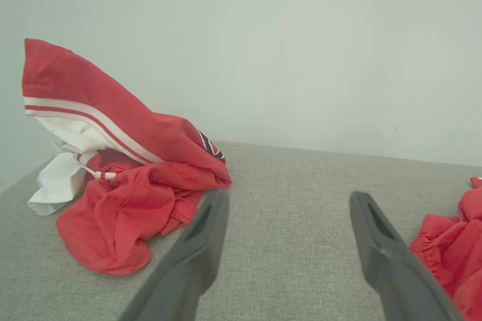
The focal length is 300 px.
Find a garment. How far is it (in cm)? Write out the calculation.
Pixel: (154, 198)
Endpoints: (23, 72), (171, 229)
Apparent size = sqrt((171 - 23)^2 + (229 - 72)^2) = 216 px
Real size: about 17.8 cm
Distance = focal length * real size / apparent size = 300 * 17.8 / 216 = 24.7 cm
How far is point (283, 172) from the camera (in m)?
0.399
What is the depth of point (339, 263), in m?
0.265
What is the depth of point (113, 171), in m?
0.290
